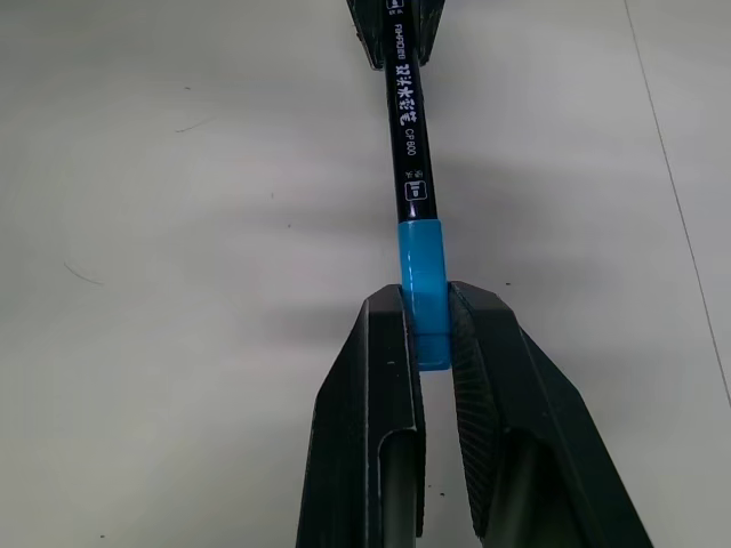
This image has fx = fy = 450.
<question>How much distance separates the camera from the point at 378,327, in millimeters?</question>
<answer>77 millimeters</answer>
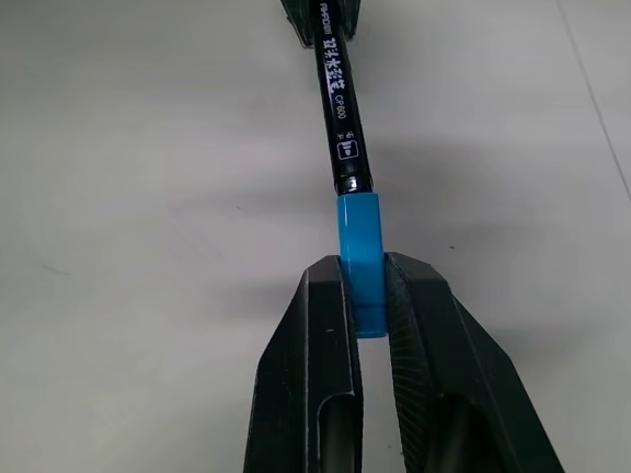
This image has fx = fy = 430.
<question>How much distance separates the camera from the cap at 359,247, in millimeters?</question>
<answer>98 millimeters</answer>
